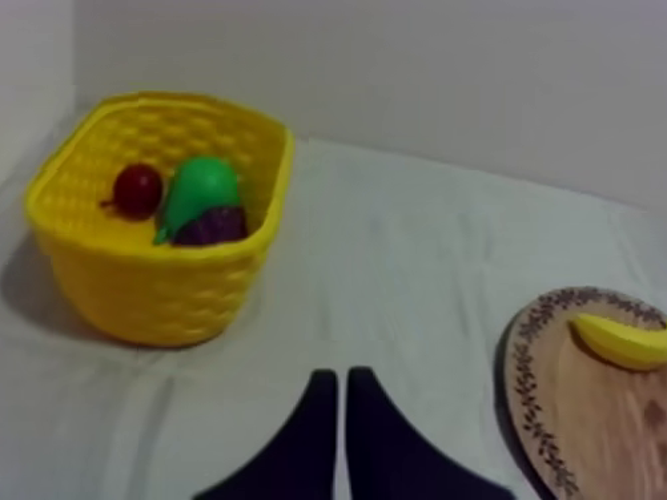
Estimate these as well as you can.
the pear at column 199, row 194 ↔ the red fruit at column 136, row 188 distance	6.8 cm.
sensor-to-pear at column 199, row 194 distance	43.4 cm.
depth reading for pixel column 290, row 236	50.6 cm.
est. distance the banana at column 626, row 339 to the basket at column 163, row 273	39.1 cm.
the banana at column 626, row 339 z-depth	40.9 cm.
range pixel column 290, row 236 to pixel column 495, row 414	25.8 cm.
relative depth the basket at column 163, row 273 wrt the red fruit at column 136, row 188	-14.9 cm.
